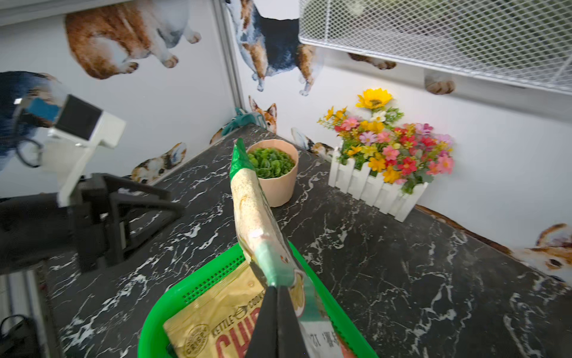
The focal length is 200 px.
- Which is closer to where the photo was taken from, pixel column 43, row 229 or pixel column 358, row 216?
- Pixel column 43, row 229
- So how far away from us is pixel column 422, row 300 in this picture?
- Roughly 15 in
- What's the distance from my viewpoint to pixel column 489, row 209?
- Roughly 17 in
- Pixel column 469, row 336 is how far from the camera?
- Roughly 13 in
